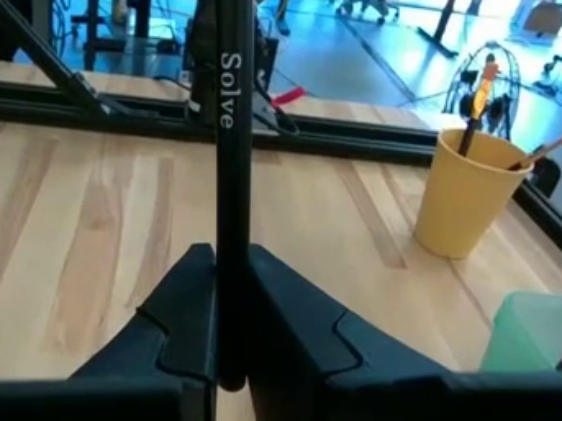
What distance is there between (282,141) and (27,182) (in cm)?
30.6

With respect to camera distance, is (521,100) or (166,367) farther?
(521,100)

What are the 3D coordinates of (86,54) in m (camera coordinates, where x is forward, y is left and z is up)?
(2.659, 1.030, 0.825)

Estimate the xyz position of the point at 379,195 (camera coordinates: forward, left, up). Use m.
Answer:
(0.623, -0.106, 0.017)

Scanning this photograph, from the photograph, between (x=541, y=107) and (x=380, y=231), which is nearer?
(x=380, y=231)

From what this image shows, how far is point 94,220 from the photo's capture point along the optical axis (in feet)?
1.545

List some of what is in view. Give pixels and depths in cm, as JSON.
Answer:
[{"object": "thin dark-handled paintbrush", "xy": [233, 102], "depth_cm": 8.9}]

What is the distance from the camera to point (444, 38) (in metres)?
4.497

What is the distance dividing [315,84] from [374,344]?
3205 millimetres

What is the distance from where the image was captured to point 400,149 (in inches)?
27.36

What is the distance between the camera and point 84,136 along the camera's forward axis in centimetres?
59.1

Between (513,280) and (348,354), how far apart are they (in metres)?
0.521

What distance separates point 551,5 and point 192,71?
4836 mm

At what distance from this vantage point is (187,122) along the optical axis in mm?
635

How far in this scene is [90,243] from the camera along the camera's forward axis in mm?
445

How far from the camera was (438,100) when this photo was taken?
332.3 cm

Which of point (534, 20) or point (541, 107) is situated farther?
point (534, 20)

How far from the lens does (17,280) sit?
0.389m
